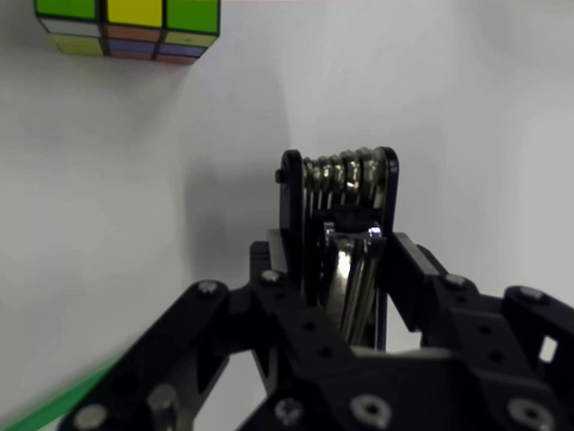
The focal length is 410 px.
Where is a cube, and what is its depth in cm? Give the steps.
Location: (161, 30)
Opposite edges: (47, 32), (219, 32)
Size in the image = 219 - 47 = 172 px
True size: about 5.5 cm
Depth = focal length * true size / size in the image = 410 * 5.5 / 172 = 13.1 cm
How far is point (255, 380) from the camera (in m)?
0.217
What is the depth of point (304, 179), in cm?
15.7
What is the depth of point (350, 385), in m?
0.076
